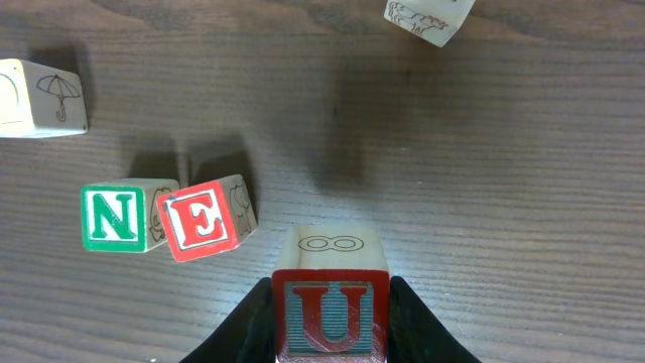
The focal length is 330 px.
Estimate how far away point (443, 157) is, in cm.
15.6
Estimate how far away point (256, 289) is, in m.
0.09
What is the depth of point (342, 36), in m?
0.15
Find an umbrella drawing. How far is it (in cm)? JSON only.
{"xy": [52, 85], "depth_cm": 14.8}
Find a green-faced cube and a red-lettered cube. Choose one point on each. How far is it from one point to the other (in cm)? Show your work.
Green-faced cube: at (122, 223), depth ≈ 13.9 cm
Red-lettered cube: at (207, 215), depth ≈ 13.7 cm
Difference in the image plane ≈ 3.8 cm
Depth difference = 13.9 - 13.7 = 0.2 cm
Total distance = sqrt(difference in the image plane^2 + depth difference^2) = sqrt(3.8^2 + 0.2^2) = 3.8 cm
